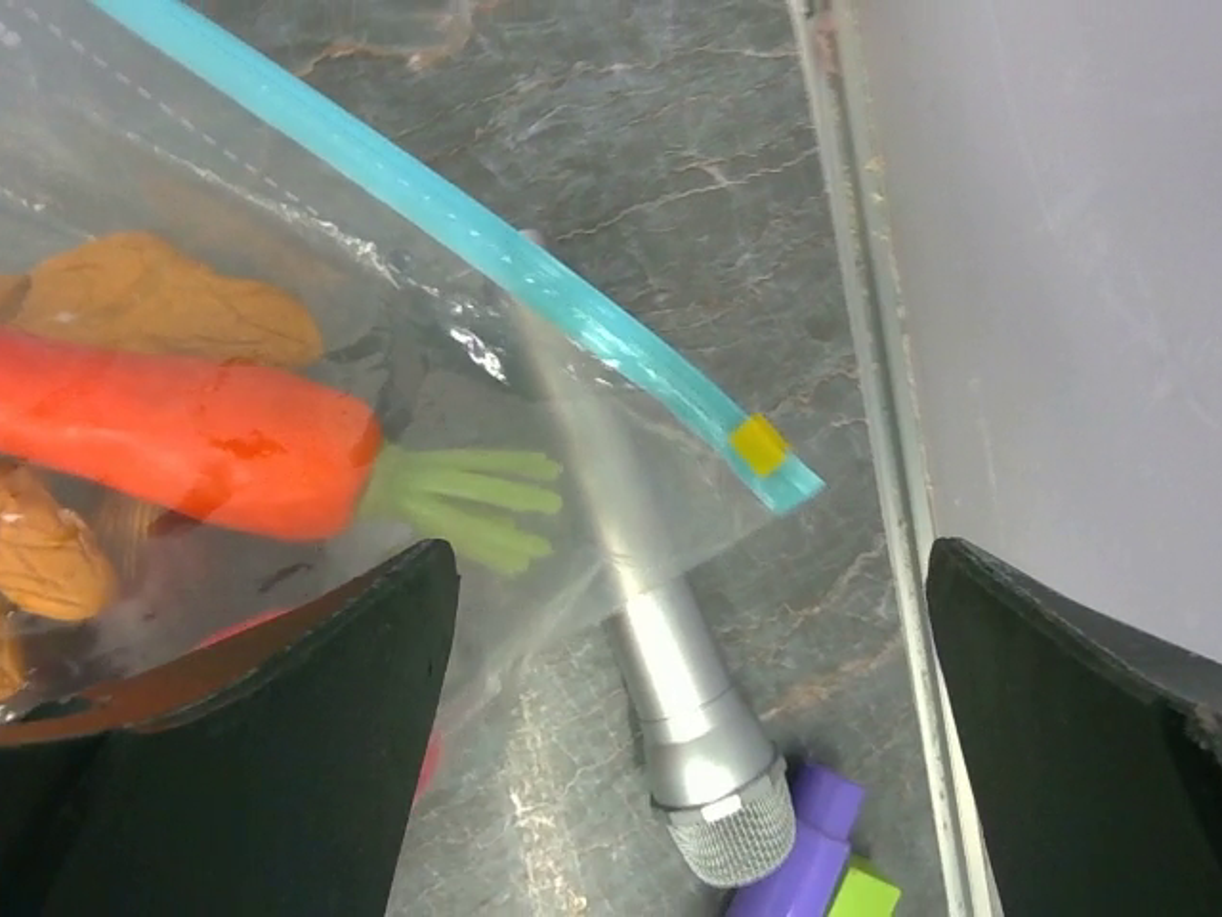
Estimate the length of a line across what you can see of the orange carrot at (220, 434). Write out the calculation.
Real span: about 3.7 cm
Endpoints: (201, 519), (236, 366)
Span in pixels = sqrt((236 - 201)^2 + (519 - 366)^2) = 157 px
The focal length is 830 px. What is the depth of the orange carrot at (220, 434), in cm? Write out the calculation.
Depth = focal length * real span / span in pixels = 830 * 3.7 / 157 = 19.6 cm
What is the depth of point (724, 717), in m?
0.279
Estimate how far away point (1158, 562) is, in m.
0.262
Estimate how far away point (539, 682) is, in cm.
29.9
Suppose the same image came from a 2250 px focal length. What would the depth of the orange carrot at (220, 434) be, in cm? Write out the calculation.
Depth = focal length * real span / span in pixels = 2250 * 3.7 / 157 = 53.0 cm
